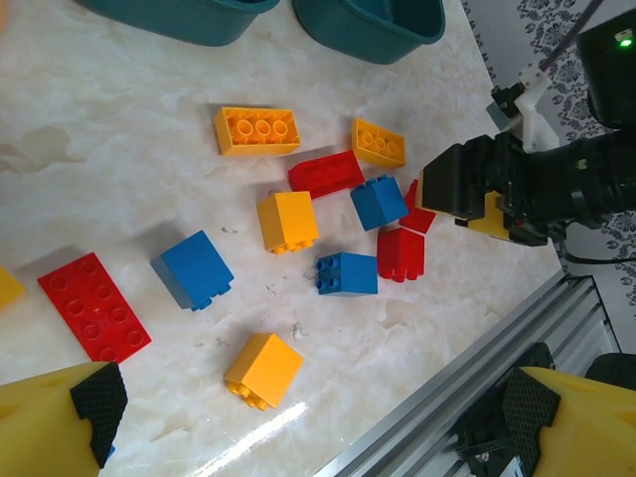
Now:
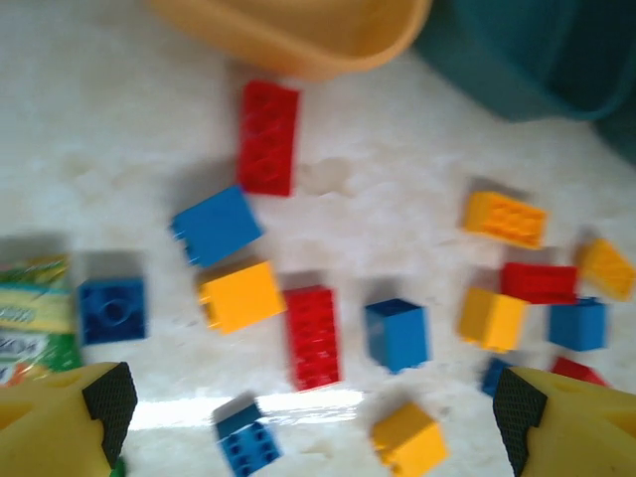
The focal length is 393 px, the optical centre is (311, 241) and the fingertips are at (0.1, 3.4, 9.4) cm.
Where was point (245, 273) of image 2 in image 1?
out of view
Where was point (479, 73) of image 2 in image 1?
out of view
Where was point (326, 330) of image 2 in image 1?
[100, 297]
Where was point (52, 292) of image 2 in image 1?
out of view
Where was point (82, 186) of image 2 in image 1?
out of view
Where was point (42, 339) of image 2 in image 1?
out of view
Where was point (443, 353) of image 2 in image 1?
[265, 274]
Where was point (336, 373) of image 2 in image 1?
[138, 334]
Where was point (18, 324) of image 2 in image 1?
out of view
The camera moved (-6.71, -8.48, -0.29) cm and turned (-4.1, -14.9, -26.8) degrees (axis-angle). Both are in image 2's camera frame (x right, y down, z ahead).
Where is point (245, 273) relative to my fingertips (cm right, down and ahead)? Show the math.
In image 1: out of view, so can't triangulate
Depth ≈ 21.8 cm
Right of the camera = (x - centre x) · depth / focal length = (245 - 311) · 21.8 / 393 = -3.7 cm
Down from the camera = (y - centre y) · depth / focal length = (273 - 241) · 21.8 / 393 = 1.8 cm
Offset = (right, down, depth) - fingertips = (-3.7, 1.8, 21.8) - (0.1, 3.4, 9.4) = (-3.8, -1.6, 12.4) cm
Between the fingers? no
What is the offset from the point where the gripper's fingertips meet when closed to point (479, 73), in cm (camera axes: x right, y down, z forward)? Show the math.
In image 1: out of view, so can't triangulate
Depth ≈ 24.9 cm
Right of the camera ≈ 10.8 cm
Down from the camera ≈ -10.8 cm
Offset = (right, down, depth) - fingertips = (10.8, -10.8, 24.9) - (0.1, 3.4, 9.4) = (10.7, -14.2, 15.5) cm
Between the fingers? no
